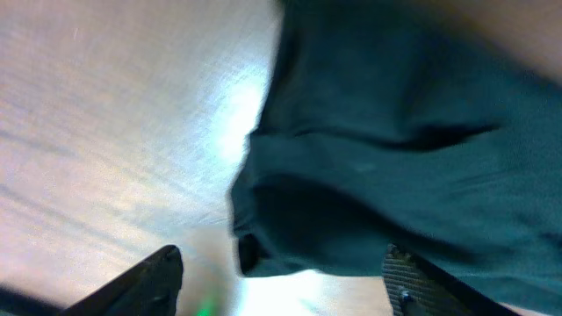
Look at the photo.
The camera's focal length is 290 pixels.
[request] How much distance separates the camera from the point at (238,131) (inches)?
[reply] About 6.4 inches from the camera.
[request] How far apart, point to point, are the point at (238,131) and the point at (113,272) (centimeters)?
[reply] 18.8 centimeters or so.
